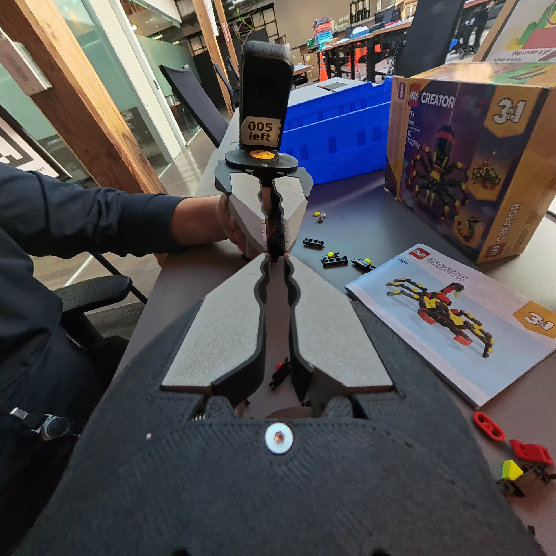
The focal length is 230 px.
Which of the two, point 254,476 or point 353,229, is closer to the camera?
point 254,476

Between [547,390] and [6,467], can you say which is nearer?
[547,390]

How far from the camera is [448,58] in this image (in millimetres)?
3794

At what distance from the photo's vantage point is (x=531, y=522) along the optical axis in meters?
0.114

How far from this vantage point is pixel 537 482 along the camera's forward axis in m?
0.119

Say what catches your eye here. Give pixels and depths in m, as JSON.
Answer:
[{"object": "small dark assembly", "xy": [275, 237], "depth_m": 0.152}, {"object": "cardboard set box", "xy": [469, 156], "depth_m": 0.200}, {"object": "blue bin", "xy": [337, 135], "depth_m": 0.371}]

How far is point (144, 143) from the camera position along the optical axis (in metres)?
4.214

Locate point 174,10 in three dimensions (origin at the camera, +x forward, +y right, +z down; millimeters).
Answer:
(4865, -2165, -5571)

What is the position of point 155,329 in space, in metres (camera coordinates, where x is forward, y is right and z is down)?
(0.275, -0.144, 0.061)

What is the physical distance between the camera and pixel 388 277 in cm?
23.8

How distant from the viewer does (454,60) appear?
3668 mm

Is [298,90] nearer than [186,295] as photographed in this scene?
No

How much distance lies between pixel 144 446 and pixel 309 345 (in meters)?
0.049

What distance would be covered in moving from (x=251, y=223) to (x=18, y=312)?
0.339 metres

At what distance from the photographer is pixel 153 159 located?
4.276m

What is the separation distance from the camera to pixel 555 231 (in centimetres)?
23.2

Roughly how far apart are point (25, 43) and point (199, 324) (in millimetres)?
1174

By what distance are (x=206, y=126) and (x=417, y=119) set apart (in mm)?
959
